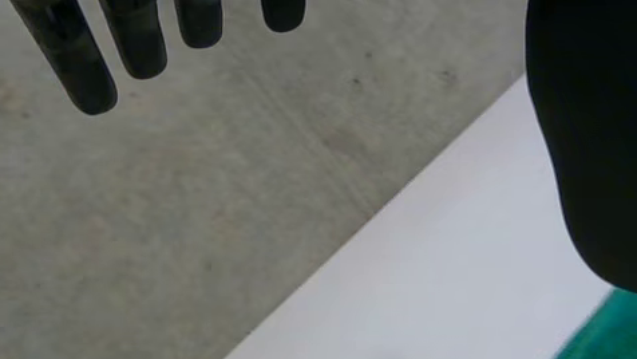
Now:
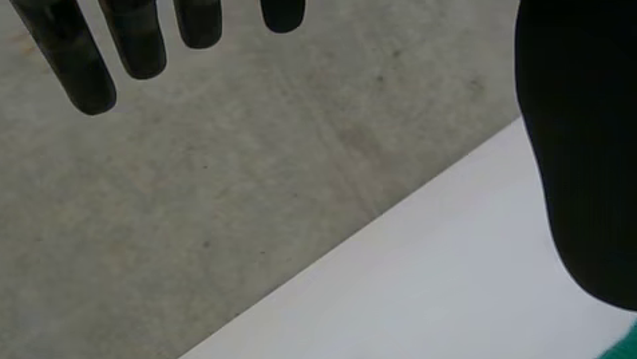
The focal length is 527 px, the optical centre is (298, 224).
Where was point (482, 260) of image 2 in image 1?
[489, 234]
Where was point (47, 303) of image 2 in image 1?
[55, 349]
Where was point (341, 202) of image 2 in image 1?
[336, 207]
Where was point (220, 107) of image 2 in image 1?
[203, 129]
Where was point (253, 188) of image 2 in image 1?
[247, 204]
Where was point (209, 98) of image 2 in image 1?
[191, 121]
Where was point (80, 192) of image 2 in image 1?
[75, 231]
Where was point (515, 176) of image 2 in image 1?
[504, 153]
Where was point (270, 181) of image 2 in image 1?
[263, 195]
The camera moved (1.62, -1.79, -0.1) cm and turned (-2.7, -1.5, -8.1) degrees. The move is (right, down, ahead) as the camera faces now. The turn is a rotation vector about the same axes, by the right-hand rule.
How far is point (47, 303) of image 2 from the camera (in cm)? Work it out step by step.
Same point in image 1: (55, 349)
Lens distortion: small
Corrected for the turn = (55, 349) rotated by (2.7, 1.5, 8.1) degrees = (60, 288)
Parallax in y = 288 - 303 = -15 px
Pixels from centre = 288 - 224 = 64 px
Depth = (focal length · move down - pixels from centre · move ahead) / parallax = (527 · (-1.79) - 64 · (-0.1)) / (-15) = (-943.33 - (-6.4)) / (-15) = -936.93 / (-15) = 62.5 cm
